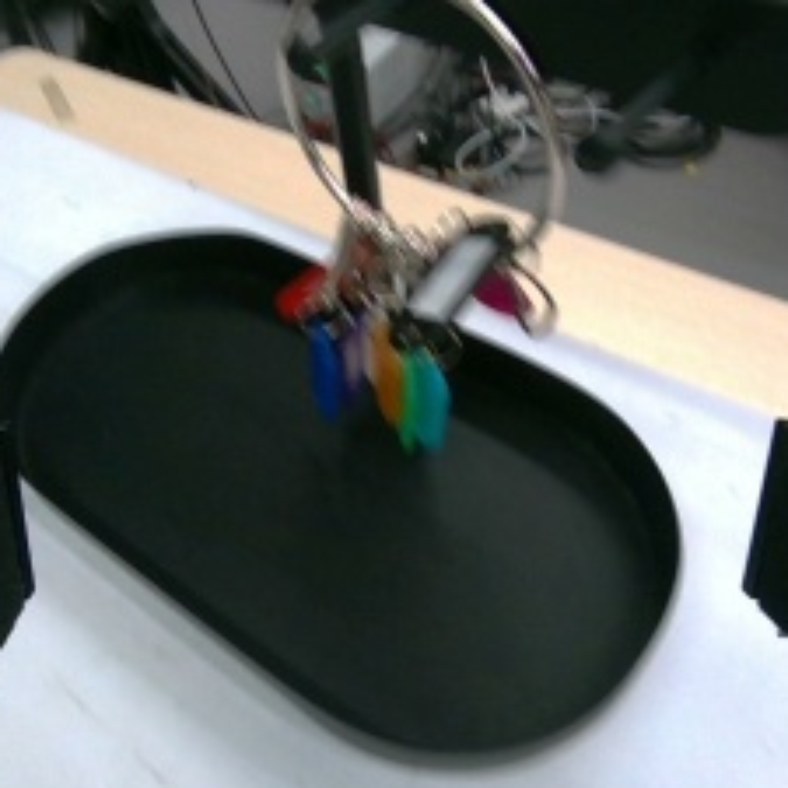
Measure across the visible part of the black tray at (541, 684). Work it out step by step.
Actual size ≈ 29.3 cm
Opposite edges: (54, 285), (629, 668)
Size in the image = √((629 - 54)² + (668 - 285)²) = 691 px
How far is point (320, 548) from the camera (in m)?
0.297
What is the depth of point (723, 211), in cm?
125.6
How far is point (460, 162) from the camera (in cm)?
137.3
